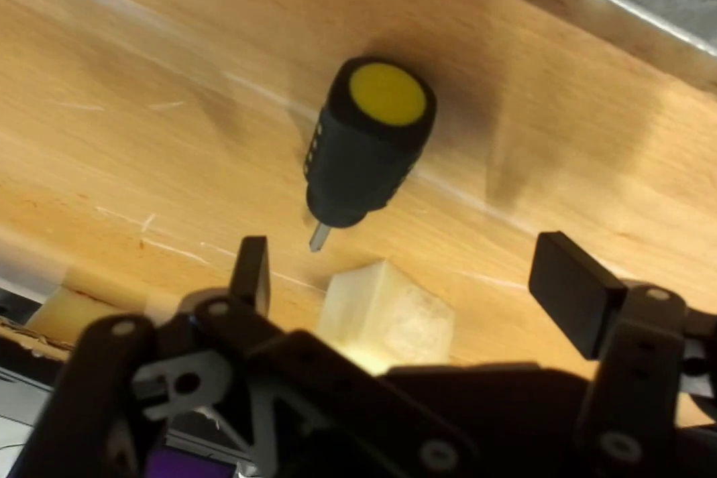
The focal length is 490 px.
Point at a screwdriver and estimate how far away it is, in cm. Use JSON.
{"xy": [367, 143], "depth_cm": 14.0}
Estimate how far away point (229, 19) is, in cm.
15.7
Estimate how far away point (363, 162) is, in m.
0.147
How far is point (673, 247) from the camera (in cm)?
18.0
